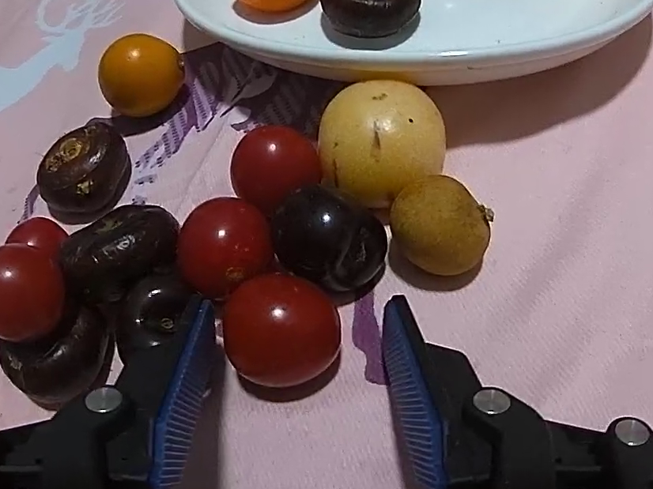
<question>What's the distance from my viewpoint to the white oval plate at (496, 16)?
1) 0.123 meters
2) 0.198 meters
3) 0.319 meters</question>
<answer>2</answer>
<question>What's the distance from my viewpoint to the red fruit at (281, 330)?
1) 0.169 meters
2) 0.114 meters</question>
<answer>2</answer>
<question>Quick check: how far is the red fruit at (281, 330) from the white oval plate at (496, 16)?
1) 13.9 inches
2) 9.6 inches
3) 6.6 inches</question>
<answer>3</answer>
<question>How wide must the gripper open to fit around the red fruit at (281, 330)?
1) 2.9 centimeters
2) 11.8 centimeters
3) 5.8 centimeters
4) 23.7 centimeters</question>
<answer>1</answer>
